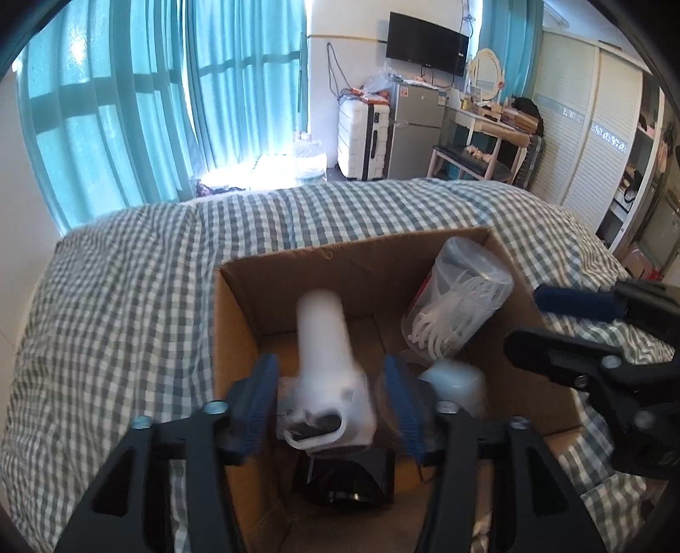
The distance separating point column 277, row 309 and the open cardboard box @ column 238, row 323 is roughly 1.5 inches.
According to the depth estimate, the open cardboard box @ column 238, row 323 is 6.9 inches from the camera.
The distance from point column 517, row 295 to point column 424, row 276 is 3.4 inches.
